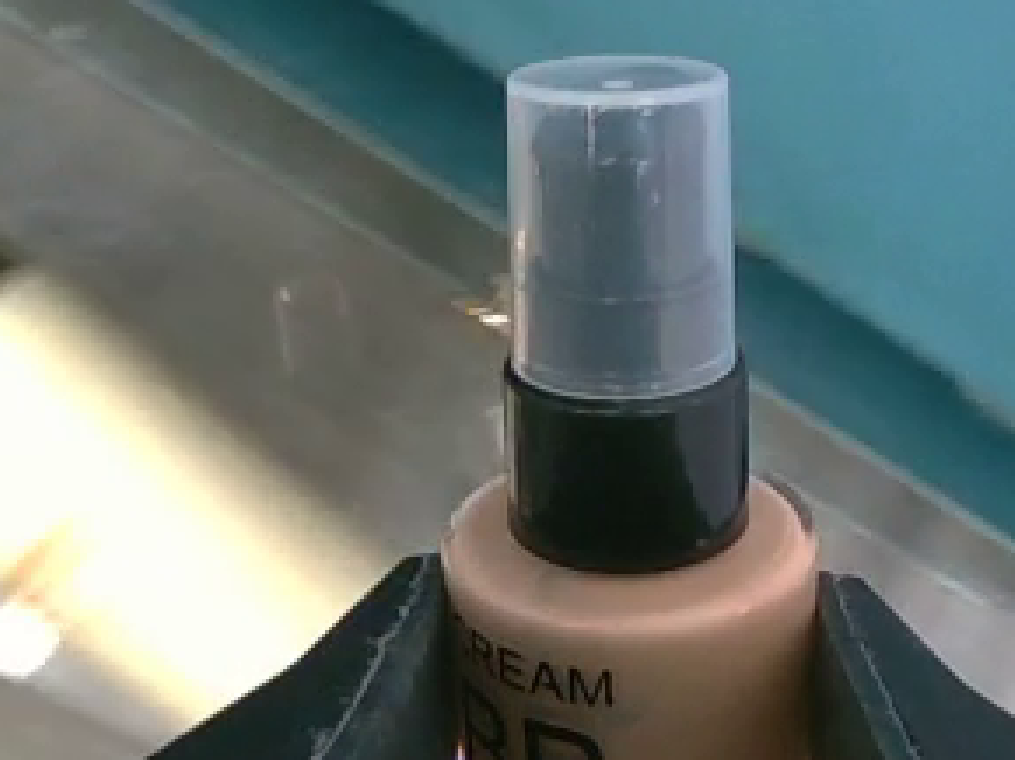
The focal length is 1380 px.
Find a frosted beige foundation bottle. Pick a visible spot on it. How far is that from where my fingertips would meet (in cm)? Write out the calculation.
Where the fingertips would meet: at (641, 591), depth ≈ 14.9 cm
Frosted beige foundation bottle: at (635, 583), depth ≈ 11.8 cm
Forward = object depth - fingertip depth = 11.8 - 14.9 = -3.1 cm
Right of the fingertips ≈ 0.0 cm
Down from the fingertips ≈ -0.4 cm
Distance = √(forward² + right² + down²) = √((-3.1)² + 0.0² + (-0.4)²) = 3.1 cm
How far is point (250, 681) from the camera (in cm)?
20.9
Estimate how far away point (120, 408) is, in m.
0.204
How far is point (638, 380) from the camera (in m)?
0.112
